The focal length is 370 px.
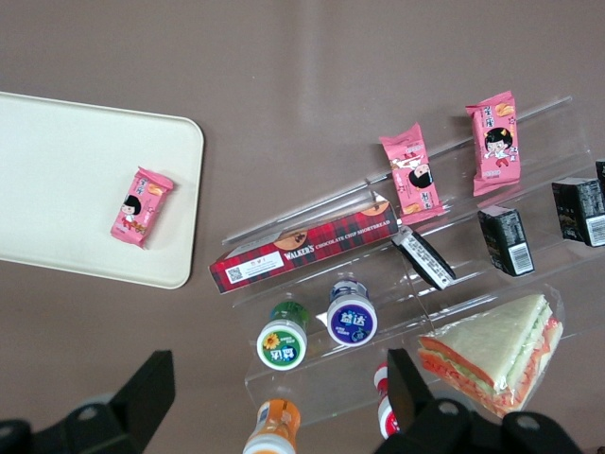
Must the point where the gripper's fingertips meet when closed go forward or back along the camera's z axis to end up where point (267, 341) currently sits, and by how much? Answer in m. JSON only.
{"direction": "forward", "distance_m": 0.249}

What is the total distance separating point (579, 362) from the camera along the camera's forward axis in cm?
55.4

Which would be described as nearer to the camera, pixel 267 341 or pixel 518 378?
pixel 518 378

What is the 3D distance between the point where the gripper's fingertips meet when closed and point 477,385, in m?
0.246

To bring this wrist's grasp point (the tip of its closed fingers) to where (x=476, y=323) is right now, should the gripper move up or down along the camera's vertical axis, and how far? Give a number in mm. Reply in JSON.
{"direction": "down", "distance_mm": 47}

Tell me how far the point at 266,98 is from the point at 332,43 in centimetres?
12.3

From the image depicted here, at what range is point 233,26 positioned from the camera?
525mm

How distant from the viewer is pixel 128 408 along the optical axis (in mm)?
105

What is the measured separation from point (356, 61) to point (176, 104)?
10.81 inches

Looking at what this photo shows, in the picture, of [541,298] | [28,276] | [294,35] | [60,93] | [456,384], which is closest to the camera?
[456,384]

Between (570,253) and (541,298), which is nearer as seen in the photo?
(541,298)

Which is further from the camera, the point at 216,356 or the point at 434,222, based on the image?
the point at 216,356

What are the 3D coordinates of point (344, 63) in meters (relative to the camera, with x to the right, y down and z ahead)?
(0.054, -0.235, 0.521)

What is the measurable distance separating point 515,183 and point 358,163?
21.3 centimetres

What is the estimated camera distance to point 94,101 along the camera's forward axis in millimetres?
554

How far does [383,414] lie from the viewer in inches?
13.55

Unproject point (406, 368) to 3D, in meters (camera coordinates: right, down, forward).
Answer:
(0.033, 0.046, 0.120)

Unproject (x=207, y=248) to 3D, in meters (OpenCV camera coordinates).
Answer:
(-0.156, 0.033, 0.573)

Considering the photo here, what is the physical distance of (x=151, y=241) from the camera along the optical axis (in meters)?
0.575

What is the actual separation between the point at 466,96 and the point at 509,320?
1.043ft

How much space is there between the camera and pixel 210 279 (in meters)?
0.580

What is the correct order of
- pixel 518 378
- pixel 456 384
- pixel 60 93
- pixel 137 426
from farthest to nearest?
pixel 60 93, pixel 456 384, pixel 518 378, pixel 137 426

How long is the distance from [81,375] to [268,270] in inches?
16.91

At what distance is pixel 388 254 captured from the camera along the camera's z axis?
1.746 feet

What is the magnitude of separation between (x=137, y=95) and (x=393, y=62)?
0.383 m

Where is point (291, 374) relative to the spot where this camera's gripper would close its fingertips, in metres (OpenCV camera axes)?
(-0.013, 0.165, 0.386)

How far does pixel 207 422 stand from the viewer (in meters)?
0.615
